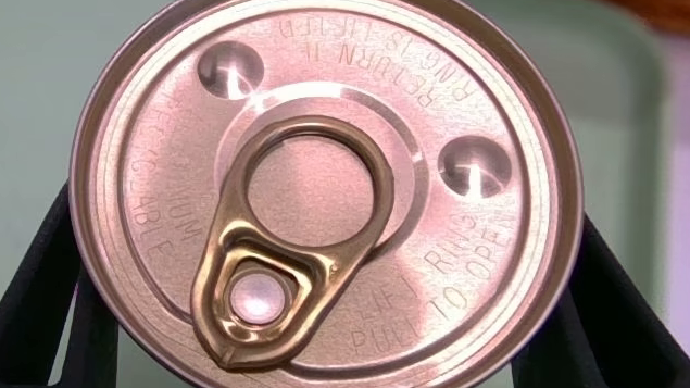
depth reading for pixel (647,155): 20.8 centimeters
pixel (28,172) camera depth: 20.7 centimeters
pixel (49,253) → pixel (379,341) length: 4.7 centimeters
